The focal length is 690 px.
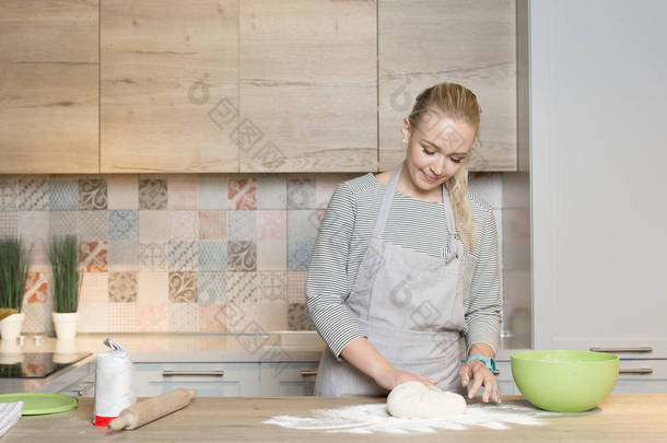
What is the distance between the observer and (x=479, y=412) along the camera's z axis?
4.06 ft

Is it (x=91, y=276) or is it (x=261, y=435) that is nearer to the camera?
(x=261, y=435)

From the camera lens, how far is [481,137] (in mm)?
2613

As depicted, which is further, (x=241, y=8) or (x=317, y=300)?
(x=241, y=8)

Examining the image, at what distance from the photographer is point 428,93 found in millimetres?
1625

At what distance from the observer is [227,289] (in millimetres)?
2945

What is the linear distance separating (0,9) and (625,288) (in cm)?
255

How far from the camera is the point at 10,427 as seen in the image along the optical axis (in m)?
1.12

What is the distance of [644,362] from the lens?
8.04 ft

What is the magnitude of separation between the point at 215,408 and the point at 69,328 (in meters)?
1.70

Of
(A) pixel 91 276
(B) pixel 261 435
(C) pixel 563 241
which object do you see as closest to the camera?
(B) pixel 261 435

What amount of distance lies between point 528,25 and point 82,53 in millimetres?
1664

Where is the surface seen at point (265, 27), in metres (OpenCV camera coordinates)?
(-0.26, -0.73, 2.60)

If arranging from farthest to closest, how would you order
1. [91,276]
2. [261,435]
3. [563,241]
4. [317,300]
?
[91,276] → [563,241] → [317,300] → [261,435]

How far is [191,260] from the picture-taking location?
2.95 m

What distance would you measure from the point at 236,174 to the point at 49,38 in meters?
0.87

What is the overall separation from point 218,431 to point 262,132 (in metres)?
1.64

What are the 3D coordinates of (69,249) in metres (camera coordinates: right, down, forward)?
(-1.08, 0.12, 2.81)

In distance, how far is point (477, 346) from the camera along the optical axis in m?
1.59

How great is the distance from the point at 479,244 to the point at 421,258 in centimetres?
17

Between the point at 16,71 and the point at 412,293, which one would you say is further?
the point at 16,71

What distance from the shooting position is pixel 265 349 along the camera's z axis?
2.49 meters

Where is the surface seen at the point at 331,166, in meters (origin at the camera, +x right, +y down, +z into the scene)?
(-0.01, -0.21, 2.61)
